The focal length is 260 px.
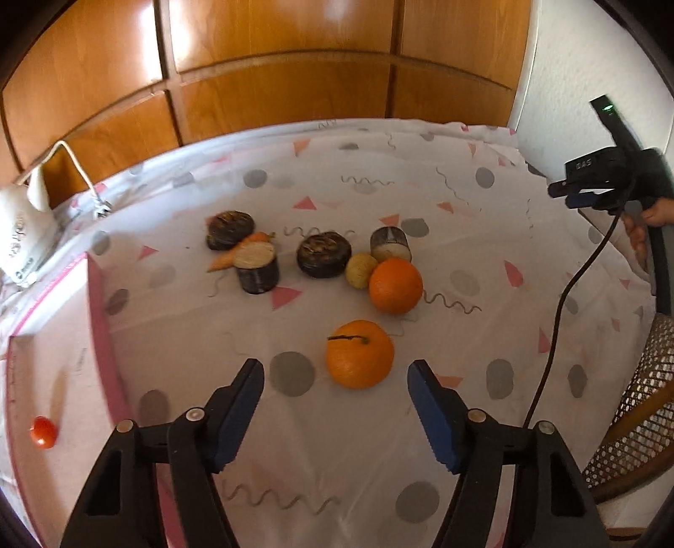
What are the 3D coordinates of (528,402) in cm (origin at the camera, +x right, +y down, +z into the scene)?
(14.5, 8.1, 14.1)

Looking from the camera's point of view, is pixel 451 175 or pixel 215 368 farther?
pixel 451 175

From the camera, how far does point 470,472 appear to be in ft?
0.160

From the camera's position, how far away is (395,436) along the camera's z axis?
134mm

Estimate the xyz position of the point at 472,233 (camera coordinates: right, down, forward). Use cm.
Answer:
(15.2, -6.7, 25.4)

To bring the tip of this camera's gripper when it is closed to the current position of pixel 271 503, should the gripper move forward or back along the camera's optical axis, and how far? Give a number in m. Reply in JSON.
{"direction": "back", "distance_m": 0.023}

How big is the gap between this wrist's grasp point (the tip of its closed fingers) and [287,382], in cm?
4.5

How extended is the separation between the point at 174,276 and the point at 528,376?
31.5 centimetres

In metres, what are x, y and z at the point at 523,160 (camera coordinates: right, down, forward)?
(0.413, -0.291, 0.398)

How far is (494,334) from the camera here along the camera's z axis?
178 millimetres

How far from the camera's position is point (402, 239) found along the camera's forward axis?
0.205 meters

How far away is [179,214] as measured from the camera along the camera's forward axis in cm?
26.1

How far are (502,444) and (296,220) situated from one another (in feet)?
0.829

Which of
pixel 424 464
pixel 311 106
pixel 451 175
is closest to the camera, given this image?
pixel 424 464

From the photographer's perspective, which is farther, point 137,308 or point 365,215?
point 365,215

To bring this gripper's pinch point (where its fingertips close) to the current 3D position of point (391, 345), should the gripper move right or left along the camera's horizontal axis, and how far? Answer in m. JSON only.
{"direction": "right", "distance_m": 0.034}

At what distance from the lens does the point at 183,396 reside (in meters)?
0.144

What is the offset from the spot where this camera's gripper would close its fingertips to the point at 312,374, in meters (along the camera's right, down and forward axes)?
(-0.014, 0.017, 0.030)

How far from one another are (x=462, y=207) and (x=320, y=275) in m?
0.211

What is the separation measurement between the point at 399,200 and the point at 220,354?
0.821ft

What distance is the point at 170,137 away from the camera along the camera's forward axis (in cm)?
31.5

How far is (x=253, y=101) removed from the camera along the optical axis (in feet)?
1.075

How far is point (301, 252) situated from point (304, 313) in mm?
50

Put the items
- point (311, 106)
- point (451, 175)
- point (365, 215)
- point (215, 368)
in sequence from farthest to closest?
point (311, 106) > point (451, 175) > point (365, 215) > point (215, 368)

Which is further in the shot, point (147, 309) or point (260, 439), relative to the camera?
point (147, 309)

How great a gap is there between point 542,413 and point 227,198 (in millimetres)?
383

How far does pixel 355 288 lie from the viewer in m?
0.204
